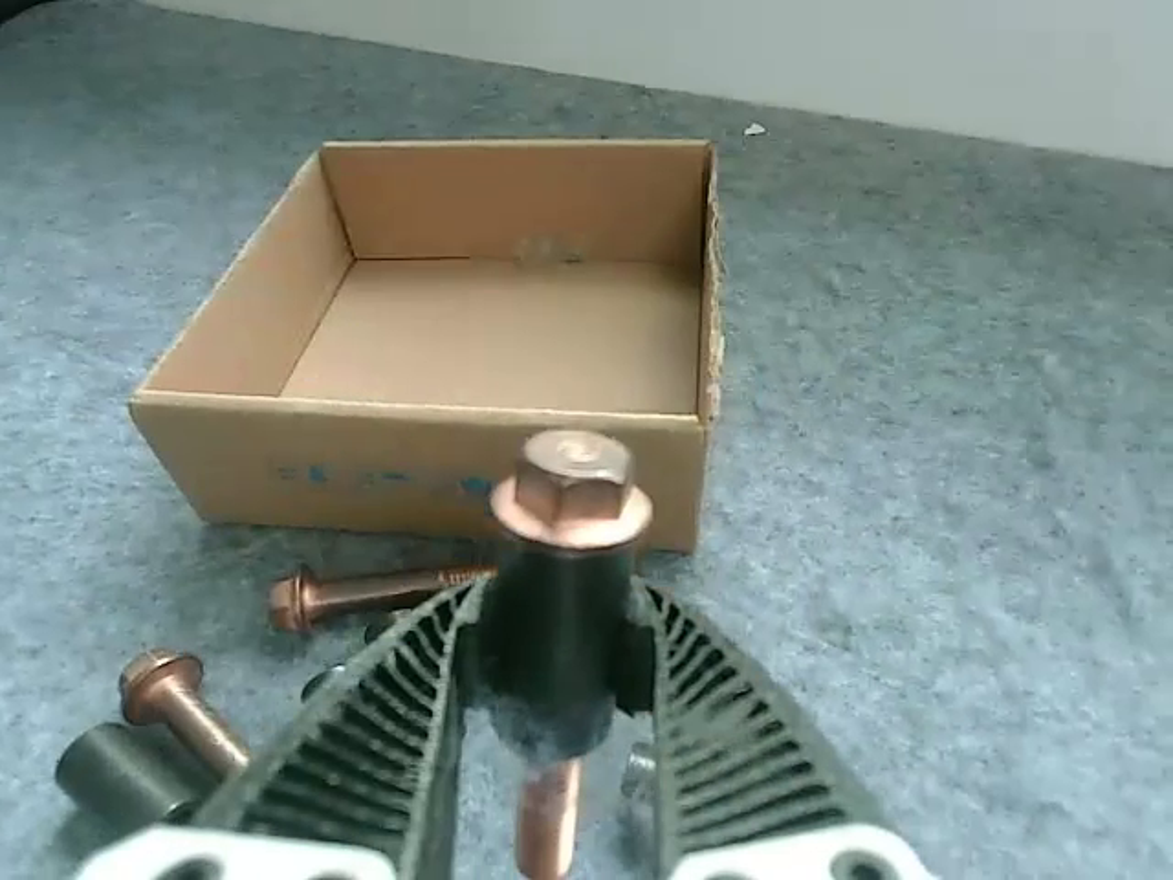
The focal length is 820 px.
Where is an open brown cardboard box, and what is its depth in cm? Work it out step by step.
Location: (369, 468)
Edge pixels: (195, 315), (723, 348)
Apparent size = √((723 - 195)² + (348 - 315)²) = 529 px
True size ≈ 16.0 cm
Distance from the camera = focal length × true size / apparent size = 820 × 16.0 / 529 = 24.8 cm
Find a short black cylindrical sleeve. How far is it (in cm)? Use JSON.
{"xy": [552, 578], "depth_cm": 10.3}
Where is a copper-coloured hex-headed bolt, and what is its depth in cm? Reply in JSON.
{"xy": [572, 492], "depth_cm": 10.0}
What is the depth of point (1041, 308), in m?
0.317
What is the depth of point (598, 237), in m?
0.337
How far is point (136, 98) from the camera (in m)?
0.504
